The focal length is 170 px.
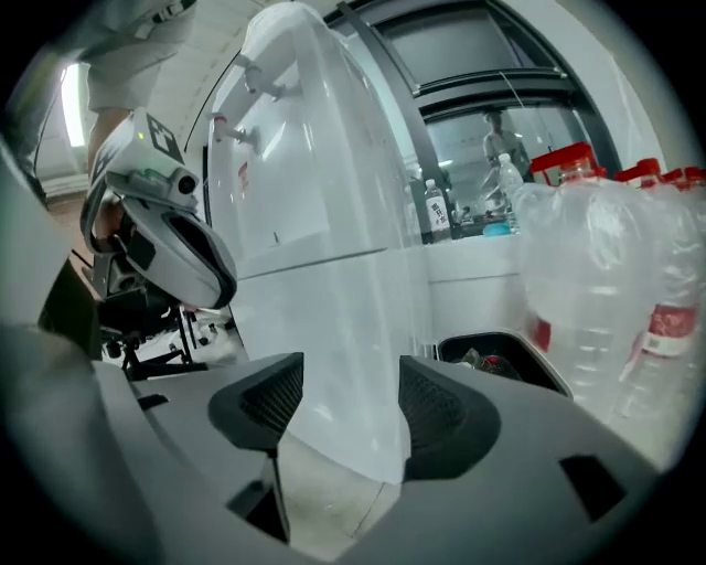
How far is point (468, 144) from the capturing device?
0.623 m

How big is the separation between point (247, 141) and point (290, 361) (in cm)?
32.2

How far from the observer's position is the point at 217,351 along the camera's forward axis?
2.681 feet

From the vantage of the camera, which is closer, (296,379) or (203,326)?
(296,379)

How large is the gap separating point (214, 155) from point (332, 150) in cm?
31.7

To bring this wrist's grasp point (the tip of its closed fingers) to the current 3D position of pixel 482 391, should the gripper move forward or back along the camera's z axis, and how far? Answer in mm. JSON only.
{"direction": "back", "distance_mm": 64}

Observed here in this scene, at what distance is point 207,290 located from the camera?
0.083 meters

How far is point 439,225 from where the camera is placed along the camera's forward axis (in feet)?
1.689

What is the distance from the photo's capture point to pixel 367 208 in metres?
0.112

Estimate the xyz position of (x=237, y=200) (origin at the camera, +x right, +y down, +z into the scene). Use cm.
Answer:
(-19.3, -13.0, 23.7)

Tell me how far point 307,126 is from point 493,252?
456mm

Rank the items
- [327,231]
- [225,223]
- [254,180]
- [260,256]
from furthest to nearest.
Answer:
[225,223] → [254,180] → [260,256] → [327,231]

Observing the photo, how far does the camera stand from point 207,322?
118.6 centimetres

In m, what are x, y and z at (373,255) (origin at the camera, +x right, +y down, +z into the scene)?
(0.016, -0.015, 0.115)

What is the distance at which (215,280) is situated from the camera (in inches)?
3.49

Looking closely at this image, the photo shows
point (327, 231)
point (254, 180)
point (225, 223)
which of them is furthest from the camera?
point (225, 223)

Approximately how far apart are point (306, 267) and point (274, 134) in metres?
0.188

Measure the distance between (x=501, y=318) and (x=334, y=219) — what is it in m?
0.477

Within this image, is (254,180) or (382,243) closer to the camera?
(382,243)

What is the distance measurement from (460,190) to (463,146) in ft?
0.918

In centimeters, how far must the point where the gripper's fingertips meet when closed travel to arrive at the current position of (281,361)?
4.2

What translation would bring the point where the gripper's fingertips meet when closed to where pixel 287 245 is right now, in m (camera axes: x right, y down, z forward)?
(-0.049, -0.080, 0.033)

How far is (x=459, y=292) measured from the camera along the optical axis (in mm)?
391

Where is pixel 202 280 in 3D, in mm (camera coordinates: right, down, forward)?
(-88, 3, 80)

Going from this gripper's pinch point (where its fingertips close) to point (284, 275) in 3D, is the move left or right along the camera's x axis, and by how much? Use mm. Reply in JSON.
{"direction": "left", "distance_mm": 62}

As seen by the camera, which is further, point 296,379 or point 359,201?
point 359,201

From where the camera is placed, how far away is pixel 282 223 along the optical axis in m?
0.185
